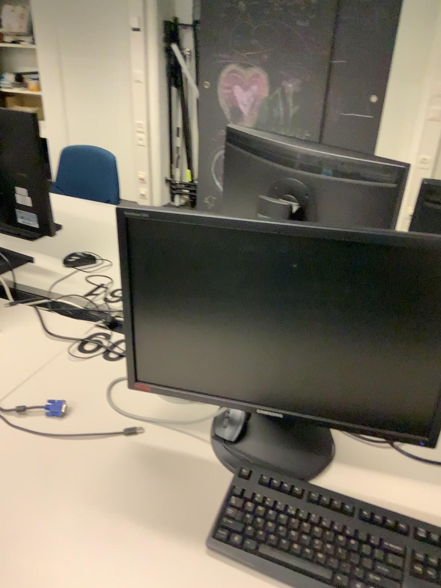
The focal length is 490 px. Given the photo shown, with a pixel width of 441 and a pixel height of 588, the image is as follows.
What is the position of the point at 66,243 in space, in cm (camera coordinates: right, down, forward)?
(-57, -16, 181)

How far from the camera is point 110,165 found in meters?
2.30

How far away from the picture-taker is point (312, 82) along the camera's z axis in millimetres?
3555

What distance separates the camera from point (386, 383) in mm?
799

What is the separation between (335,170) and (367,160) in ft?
0.28

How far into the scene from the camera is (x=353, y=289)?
0.75 meters

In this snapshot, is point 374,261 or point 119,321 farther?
point 119,321

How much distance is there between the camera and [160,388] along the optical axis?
1062mm

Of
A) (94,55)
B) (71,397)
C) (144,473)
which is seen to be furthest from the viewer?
(94,55)

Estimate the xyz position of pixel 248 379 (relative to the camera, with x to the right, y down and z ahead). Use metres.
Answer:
(0.05, 0.16, 0.87)

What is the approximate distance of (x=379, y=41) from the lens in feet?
10.8

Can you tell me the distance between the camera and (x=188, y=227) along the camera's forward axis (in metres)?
0.78

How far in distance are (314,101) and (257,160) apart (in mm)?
2522

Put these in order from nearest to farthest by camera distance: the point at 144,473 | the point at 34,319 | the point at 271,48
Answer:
1. the point at 144,473
2. the point at 34,319
3. the point at 271,48

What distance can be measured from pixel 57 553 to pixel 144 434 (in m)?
0.28

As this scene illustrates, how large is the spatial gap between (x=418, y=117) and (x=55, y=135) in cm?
316

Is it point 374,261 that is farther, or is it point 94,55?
point 94,55

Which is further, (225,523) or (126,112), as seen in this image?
(126,112)

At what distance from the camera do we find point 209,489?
2.87 ft

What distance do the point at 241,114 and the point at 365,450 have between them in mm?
3346

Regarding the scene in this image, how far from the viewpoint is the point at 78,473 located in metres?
0.89

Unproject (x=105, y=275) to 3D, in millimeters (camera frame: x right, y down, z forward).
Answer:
(-371, -39, 1584)

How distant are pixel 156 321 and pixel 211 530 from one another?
0.36 meters
